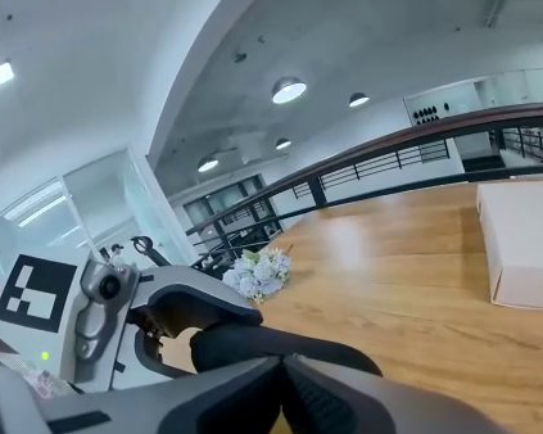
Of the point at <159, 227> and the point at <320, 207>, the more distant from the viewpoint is the point at <159, 227>.
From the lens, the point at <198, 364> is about 114 millimeters away.
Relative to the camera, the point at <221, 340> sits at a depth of 122 millimeters.
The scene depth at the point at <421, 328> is 166 millimeters.
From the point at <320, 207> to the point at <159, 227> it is 2383 millimeters.
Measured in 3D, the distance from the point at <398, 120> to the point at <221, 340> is 6378 millimeters.
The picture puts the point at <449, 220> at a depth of 351 millimeters.
